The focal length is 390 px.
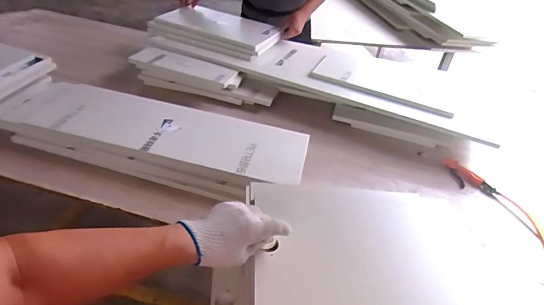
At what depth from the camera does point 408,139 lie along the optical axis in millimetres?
1450

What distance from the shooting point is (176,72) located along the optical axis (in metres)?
1.489

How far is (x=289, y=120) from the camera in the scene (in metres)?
1.480

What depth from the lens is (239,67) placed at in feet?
4.925

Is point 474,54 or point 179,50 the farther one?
point 474,54

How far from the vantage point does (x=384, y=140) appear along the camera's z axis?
57.14 inches

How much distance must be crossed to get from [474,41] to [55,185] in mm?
2254

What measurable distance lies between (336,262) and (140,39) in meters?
1.485

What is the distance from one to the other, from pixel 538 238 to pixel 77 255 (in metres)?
1.227

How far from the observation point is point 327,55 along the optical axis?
5.395 ft

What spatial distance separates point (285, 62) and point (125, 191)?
2.861ft

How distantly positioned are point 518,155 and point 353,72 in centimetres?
127.3

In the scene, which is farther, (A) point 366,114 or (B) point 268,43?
(B) point 268,43

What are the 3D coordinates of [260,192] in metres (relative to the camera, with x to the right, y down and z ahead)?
(-0.023, 0.077, 0.747)

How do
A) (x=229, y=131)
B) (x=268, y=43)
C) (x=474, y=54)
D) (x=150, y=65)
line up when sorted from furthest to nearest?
1. (x=474, y=54)
2. (x=268, y=43)
3. (x=150, y=65)
4. (x=229, y=131)

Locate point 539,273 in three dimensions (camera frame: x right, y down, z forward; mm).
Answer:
(692, 314, 1023)

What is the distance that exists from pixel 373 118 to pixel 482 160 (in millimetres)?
1135

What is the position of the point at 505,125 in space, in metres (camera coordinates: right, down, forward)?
(1.327, -0.156, 2.256)

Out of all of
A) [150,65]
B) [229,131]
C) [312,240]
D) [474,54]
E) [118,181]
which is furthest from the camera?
[474,54]

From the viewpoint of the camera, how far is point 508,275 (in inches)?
38.57

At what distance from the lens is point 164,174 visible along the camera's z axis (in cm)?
107.9

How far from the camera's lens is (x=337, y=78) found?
1.513m

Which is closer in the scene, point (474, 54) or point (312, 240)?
point (312, 240)
